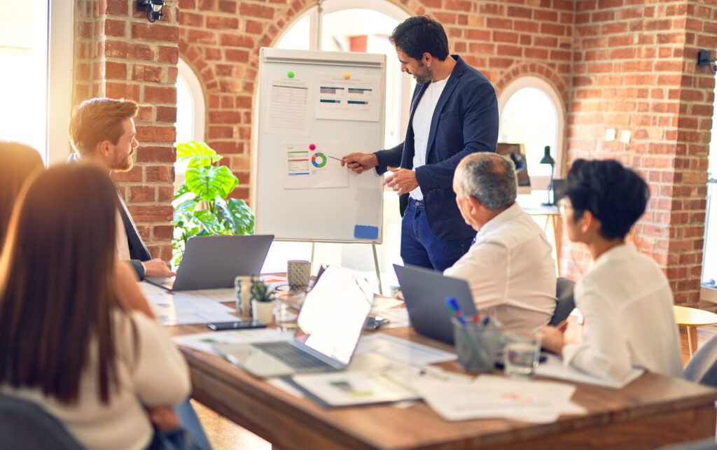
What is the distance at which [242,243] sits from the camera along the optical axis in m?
2.75

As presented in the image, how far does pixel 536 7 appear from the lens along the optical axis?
6.64 meters

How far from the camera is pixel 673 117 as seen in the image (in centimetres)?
603

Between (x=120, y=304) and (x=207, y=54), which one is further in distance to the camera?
(x=207, y=54)

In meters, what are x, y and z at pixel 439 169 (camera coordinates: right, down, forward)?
(0.32, -0.22, 3.41)

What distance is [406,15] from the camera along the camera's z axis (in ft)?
19.6

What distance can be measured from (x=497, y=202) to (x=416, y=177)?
99cm

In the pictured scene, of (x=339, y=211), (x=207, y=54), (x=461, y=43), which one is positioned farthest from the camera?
(x=461, y=43)

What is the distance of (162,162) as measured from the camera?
3.96m

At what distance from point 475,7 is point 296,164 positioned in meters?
2.76

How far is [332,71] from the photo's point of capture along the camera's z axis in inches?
165

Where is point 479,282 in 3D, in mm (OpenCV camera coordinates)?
(328, 155, 2301)

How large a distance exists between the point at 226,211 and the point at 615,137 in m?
3.21

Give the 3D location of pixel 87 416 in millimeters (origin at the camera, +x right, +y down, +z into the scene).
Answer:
(-467, 330, 1465)

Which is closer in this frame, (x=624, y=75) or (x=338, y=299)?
(x=338, y=299)

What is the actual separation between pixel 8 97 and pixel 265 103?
1194 mm

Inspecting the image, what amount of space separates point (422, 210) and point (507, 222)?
1.14 m

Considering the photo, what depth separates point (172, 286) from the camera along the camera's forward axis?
273 cm

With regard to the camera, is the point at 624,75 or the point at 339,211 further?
the point at 624,75

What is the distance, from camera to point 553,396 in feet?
5.52

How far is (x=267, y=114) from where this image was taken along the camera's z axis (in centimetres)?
416

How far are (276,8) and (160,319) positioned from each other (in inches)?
139

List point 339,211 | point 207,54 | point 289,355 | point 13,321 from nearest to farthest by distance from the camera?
point 13,321
point 289,355
point 339,211
point 207,54
